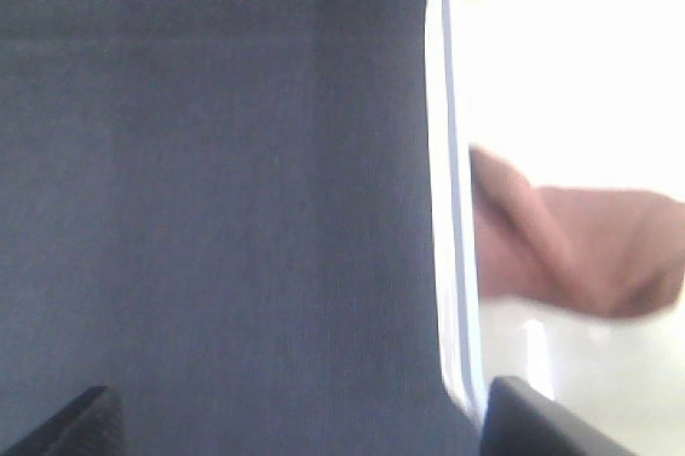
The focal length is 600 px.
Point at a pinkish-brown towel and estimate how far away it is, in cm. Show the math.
Pixel: (570, 248)
Edge pixels: (562, 308), (582, 187)
Span in pixels = √((582 − 562)² + (308 − 187)²) = 123 px
Physical span ≈ 8.8 cm
Distance from the camera = focal length × physical span / span in pixels = 600 × 8.8 / 123 = 42.9 cm
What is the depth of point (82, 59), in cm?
49.9
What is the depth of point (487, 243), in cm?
43.8
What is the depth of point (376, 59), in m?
0.469
